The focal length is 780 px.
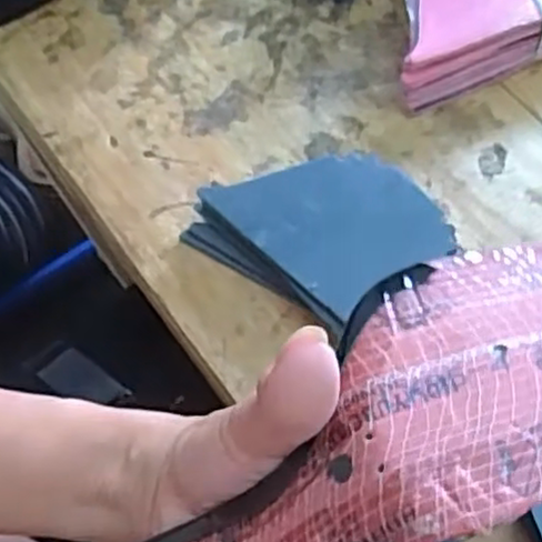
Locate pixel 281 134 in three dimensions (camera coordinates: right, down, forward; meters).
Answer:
(0.008, -0.078, 0.468)

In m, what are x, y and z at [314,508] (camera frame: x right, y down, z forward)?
(0.013, 0.069, 0.219)

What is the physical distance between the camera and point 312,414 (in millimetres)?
212

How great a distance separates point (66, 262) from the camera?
1054 millimetres

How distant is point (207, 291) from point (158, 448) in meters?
0.15

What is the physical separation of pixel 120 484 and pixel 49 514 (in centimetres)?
3.1

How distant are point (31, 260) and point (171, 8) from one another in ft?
1.99

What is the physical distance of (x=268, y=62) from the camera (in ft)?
1.62

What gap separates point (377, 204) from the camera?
0.40 m

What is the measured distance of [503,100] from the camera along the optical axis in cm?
45.8

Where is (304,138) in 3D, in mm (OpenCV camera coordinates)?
(22, -76, 465)

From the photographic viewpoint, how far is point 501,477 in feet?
0.66

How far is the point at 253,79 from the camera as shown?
491 mm

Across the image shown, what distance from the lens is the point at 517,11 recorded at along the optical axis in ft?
1.45

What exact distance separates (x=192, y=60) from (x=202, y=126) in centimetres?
5.0

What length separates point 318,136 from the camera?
18.26 inches
